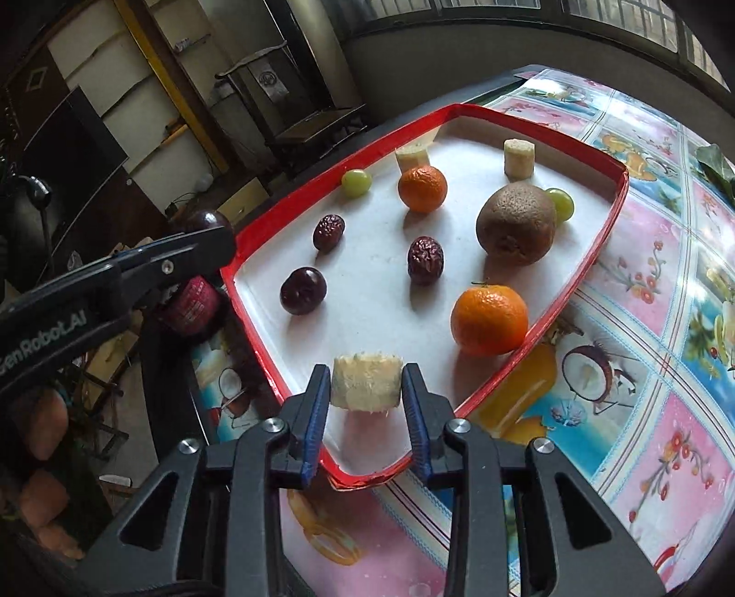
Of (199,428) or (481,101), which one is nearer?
(199,428)

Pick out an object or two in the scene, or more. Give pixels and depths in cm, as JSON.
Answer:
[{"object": "loose plum", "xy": [304, 291], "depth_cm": 16.4}, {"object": "green grape", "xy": [357, 182], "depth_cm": 22.5}, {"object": "kiwi", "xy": [515, 222], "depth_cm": 12.6}]

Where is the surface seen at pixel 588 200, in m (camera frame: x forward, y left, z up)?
(0.160, -0.177, 0.081)

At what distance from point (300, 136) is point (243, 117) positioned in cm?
59.3

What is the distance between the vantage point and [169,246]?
0.293 ft

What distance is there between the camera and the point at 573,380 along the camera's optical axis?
111mm

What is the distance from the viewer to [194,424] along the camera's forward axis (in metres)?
0.159

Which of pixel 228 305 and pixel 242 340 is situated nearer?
pixel 242 340

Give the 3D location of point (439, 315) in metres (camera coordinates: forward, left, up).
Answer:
(0.152, -0.042, -0.007)

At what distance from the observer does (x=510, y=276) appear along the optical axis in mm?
151

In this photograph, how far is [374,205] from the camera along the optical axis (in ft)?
0.730

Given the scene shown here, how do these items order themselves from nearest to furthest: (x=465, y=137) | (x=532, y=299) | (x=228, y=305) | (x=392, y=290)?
(x=532, y=299)
(x=392, y=290)
(x=228, y=305)
(x=465, y=137)

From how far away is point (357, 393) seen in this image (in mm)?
115

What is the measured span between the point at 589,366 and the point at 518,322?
5.8 cm

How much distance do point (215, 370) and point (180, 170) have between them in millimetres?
1883

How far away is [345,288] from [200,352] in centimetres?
13.2

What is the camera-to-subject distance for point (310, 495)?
0.119m

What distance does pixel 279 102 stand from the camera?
1.206 meters
